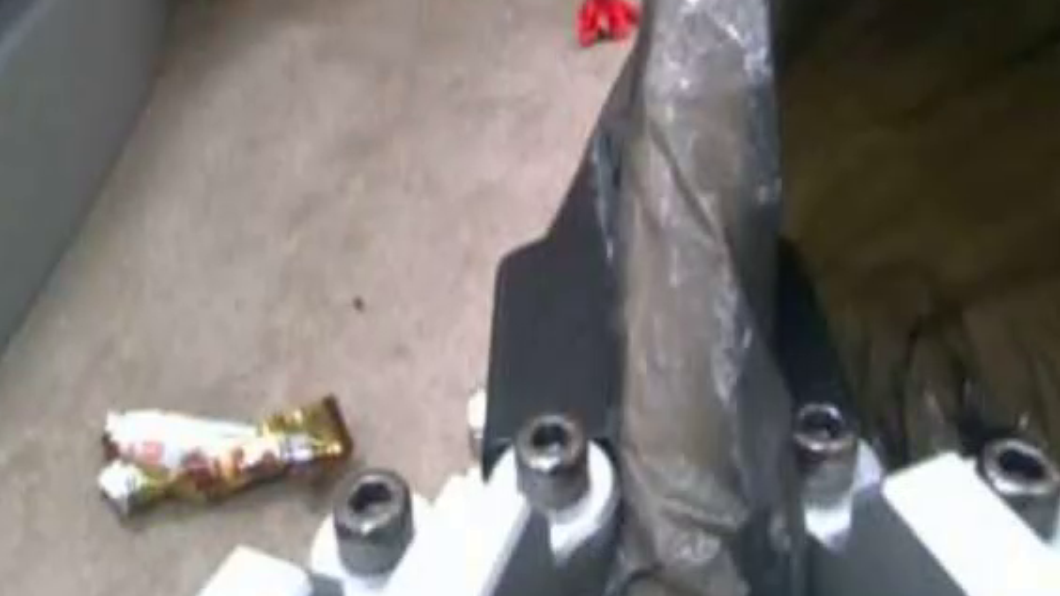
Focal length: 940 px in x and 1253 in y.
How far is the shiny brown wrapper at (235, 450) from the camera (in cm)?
69.6
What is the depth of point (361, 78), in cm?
113.8
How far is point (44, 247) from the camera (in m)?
0.899
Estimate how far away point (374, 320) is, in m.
0.844
